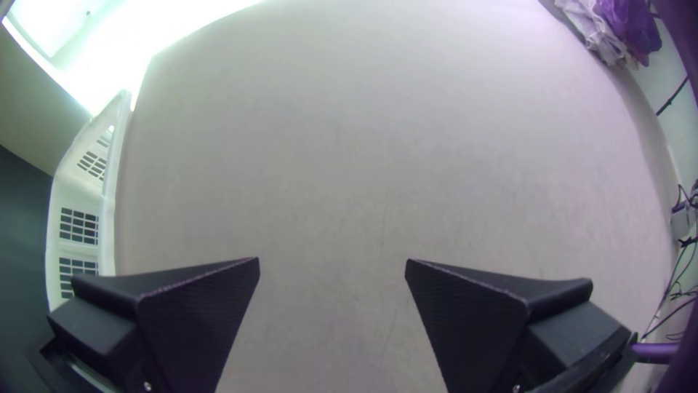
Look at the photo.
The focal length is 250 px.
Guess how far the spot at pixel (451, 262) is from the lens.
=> 177 millimetres
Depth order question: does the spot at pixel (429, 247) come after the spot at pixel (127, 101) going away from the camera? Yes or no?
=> No
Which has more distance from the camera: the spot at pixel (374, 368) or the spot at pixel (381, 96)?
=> The spot at pixel (381, 96)
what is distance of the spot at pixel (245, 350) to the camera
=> 175 millimetres
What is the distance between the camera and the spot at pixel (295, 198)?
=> 210 millimetres
